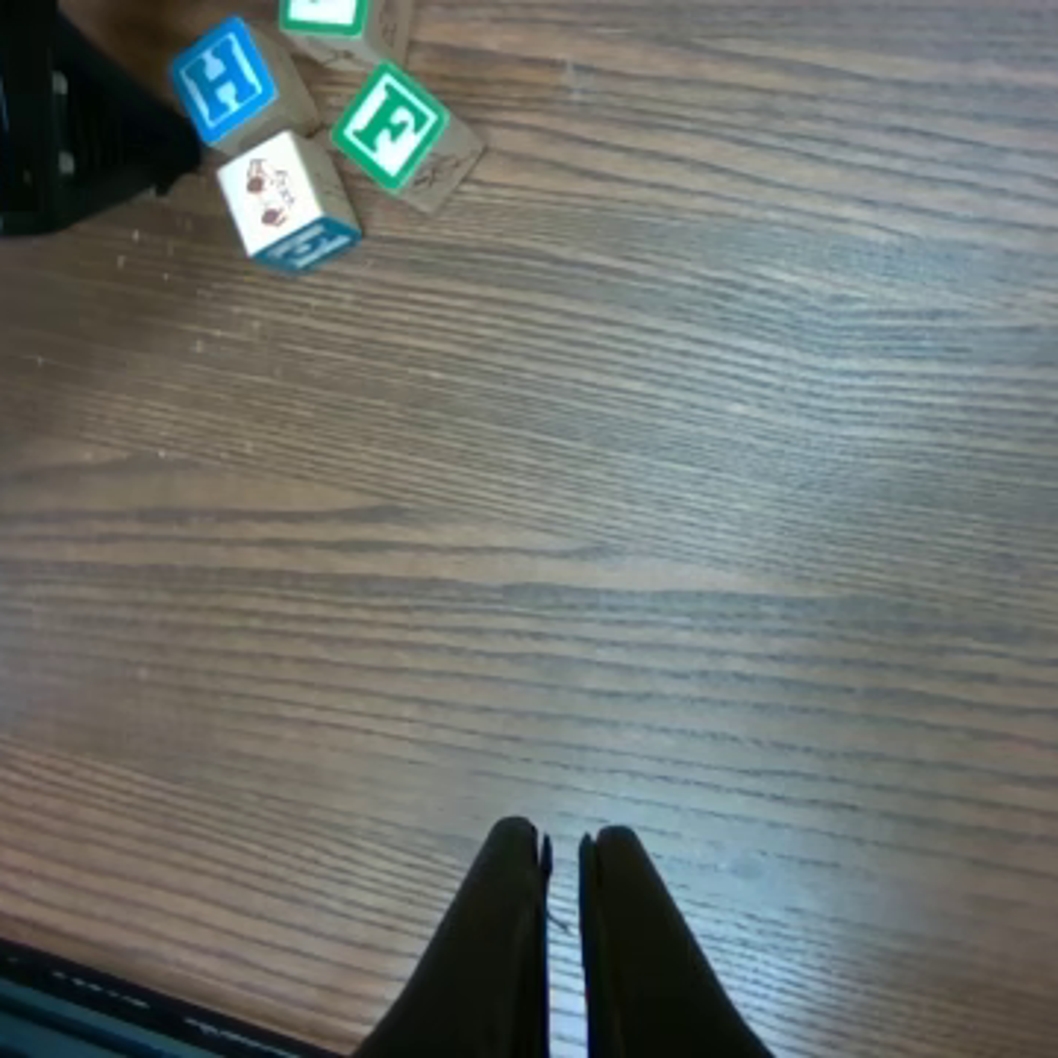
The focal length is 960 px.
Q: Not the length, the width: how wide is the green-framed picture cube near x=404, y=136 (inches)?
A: 1.5 inches
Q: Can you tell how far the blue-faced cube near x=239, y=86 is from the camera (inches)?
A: 11.8 inches from the camera.
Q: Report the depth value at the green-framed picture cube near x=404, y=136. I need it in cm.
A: Roughly 28.9 centimeters.
